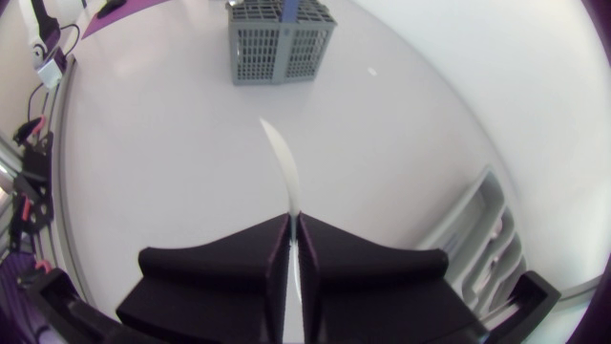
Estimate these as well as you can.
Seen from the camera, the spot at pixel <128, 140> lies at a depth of 0.250 meters.
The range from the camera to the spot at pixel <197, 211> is 0.233 meters.
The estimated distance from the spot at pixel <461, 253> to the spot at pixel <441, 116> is 0.301 meters.
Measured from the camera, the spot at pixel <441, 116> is 0.405 meters away.
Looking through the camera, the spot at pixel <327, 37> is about 0.279 meters away.
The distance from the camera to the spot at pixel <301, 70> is 0.327 meters.
